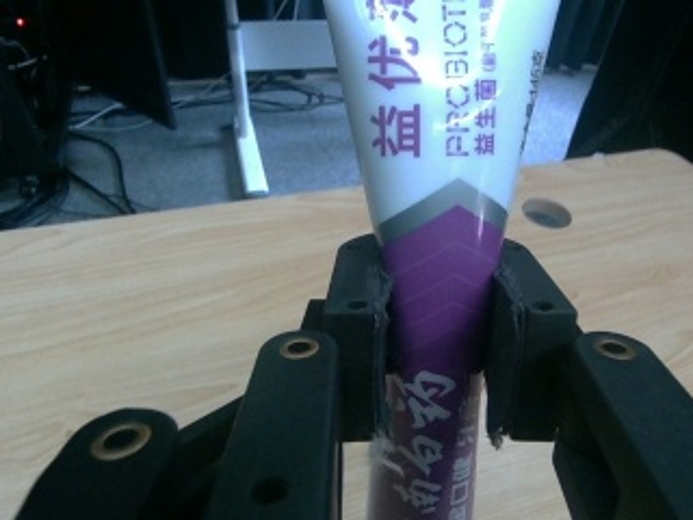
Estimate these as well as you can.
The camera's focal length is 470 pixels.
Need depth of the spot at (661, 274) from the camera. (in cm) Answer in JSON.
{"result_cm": 39.6}
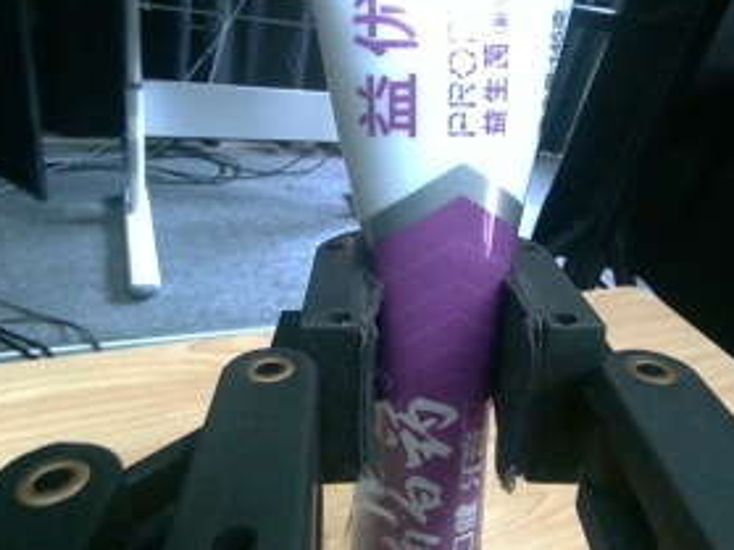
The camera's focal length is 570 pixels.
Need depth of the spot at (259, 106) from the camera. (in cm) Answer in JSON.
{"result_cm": 157.2}
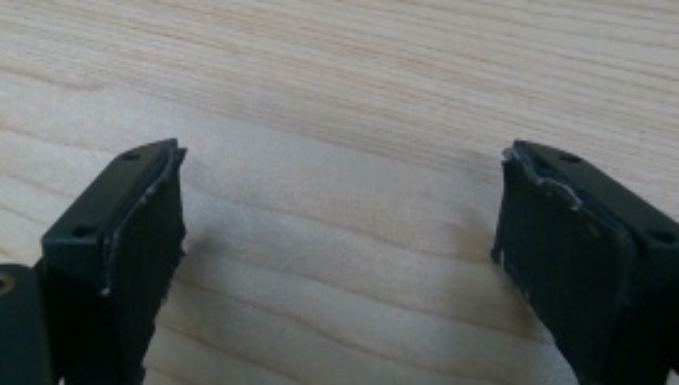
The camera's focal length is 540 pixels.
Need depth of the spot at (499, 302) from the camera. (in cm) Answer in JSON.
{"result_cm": 10.8}
